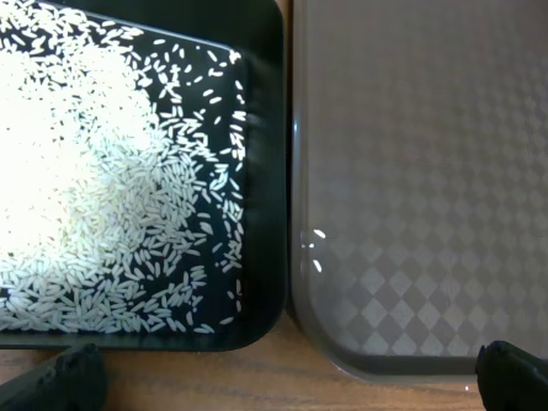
Question: Would the jaws have to travel up or down in the wrist-cam image to be aimed directly at the black tray at (217, 23)?
Answer: up

Question: Would lining up on the black tray at (217, 23) mean heading right?
Answer: nope

Question: How far is the black tray at (217, 23) from me, looking through this camera in centimeters?
Answer: about 23.1 cm

